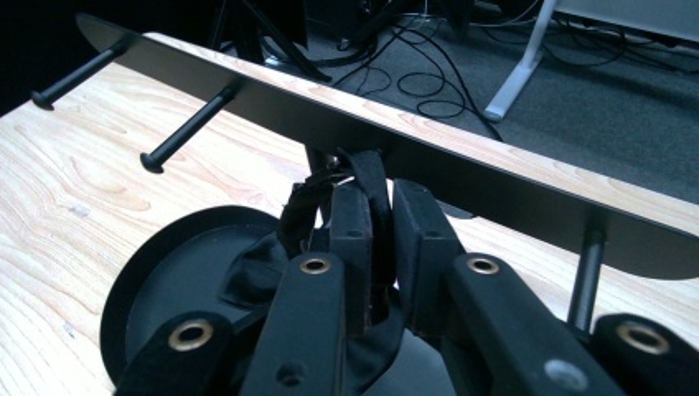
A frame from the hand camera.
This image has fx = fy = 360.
### What's the as-the-crow-flies distance from the bar at pixel 495,187 to the point at 680,243?
45 mm

### How far back from the lens is the tray at pixel 177,279?
296 mm

### what is distance between the point at 244,236 and the tray at pixel 177,279
64 mm

### Could you estimate how far the point at 86,332 is from the camera?
276 mm

### So how far away from us is the point at 244,236 in this picture?
315 mm

